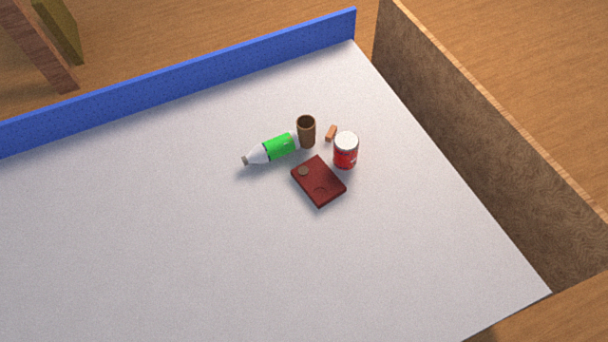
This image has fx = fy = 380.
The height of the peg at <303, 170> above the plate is 0.7 cm.
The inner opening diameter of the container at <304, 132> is 5.2 cm.
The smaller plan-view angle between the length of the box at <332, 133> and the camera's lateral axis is 65 deg.
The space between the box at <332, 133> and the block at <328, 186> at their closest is 7.0 cm.
